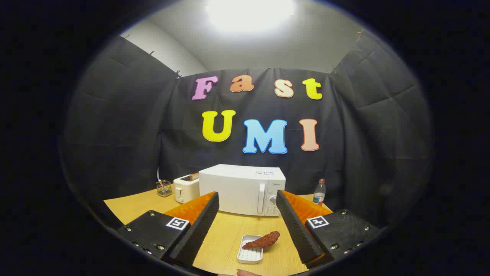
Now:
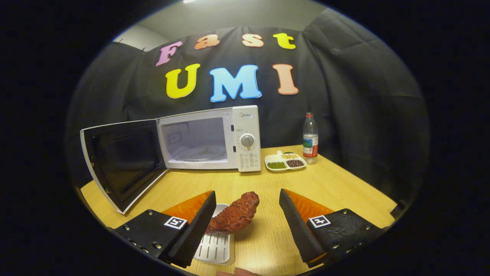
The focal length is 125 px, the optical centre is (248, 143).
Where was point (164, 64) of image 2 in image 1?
[201, 101]
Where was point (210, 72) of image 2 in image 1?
[244, 122]
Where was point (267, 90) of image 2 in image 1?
[292, 146]
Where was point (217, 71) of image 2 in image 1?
[251, 122]
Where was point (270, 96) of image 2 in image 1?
[293, 152]
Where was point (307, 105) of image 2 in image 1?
[324, 163]
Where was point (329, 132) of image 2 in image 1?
[338, 184]
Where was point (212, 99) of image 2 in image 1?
[244, 149]
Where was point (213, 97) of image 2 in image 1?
[245, 148]
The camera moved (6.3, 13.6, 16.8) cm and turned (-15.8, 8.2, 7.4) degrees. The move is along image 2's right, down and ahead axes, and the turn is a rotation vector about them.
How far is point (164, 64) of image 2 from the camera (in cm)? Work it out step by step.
Same point in image 1: (201, 101)
Lens distortion: too large to triangulate
Depth by eye ≈ 70.1 cm
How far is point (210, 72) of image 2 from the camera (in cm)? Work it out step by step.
Same point in image 1: (244, 122)
Lens distortion: too large to triangulate
Depth by eye ≈ 73.3 cm
